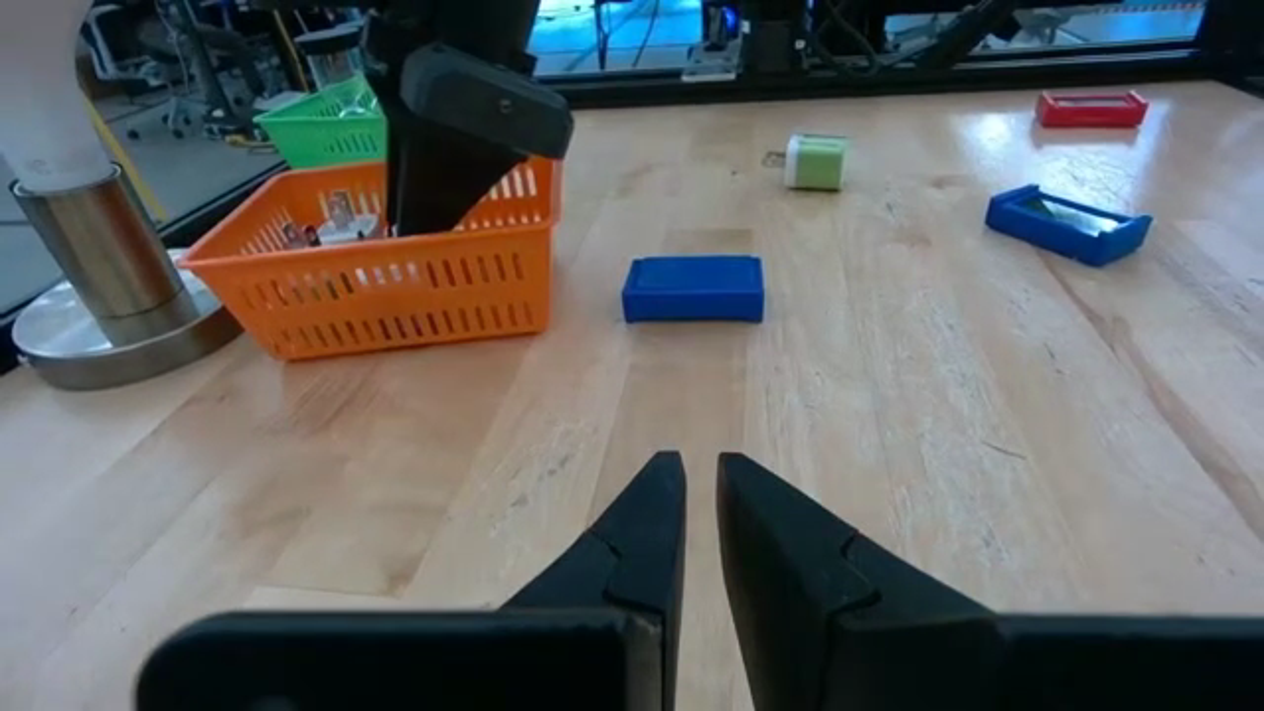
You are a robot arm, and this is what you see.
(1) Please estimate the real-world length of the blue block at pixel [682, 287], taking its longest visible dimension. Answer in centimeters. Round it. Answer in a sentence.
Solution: The longest visible dimension of the blue block at pixel [682, 287] is 6 cm.
